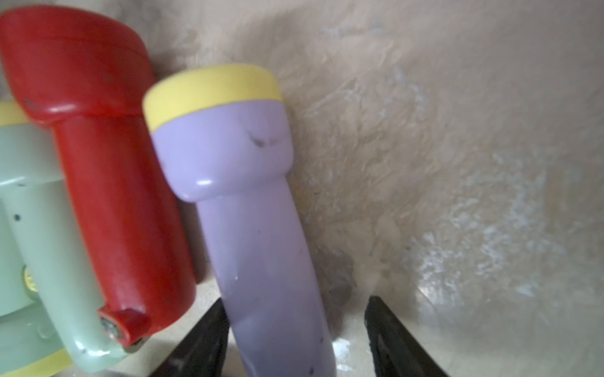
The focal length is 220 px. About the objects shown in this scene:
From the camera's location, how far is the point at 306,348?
0.263 feet

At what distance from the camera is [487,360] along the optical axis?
0.306 ft

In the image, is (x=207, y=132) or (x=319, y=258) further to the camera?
(x=319, y=258)

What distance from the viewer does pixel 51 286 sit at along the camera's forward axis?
0.323ft

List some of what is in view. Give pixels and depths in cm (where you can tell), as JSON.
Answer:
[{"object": "lilac flashlight", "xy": [253, 197]}, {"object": "red neighbour", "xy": [100, 162], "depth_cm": 8.5}]

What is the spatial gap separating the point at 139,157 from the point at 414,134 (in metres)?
0.11

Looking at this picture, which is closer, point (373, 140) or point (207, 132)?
point (207, 132)

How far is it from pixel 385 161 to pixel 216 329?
8.8 cm

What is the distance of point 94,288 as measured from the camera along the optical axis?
101 millimetres

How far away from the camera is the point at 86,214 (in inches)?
3.43

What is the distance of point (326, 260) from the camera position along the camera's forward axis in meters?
0.10

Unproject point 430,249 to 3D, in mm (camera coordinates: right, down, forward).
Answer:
(53, 24, 92)

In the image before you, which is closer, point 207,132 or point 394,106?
point 207,132

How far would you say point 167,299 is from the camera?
9.6 centimetres

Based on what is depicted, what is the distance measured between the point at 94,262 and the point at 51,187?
3.9 centimetres

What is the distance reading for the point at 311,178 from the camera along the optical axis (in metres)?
0.10

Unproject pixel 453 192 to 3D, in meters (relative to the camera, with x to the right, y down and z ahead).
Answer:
(0.059, 0.001, 0.087)

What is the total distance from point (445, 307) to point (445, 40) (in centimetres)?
9.8
